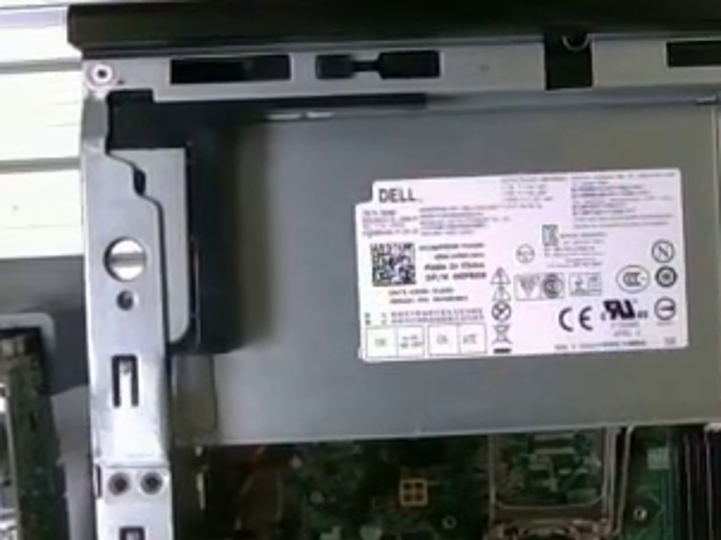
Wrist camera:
The range from the camera to the power supply at pixel (476, 271) is 22.2 cm.
Along the camera's viewing axis, the point at (149, 206) is 20.8 cm out.
The distance from the camera to the point at (426, 443) is 35.9 cm.
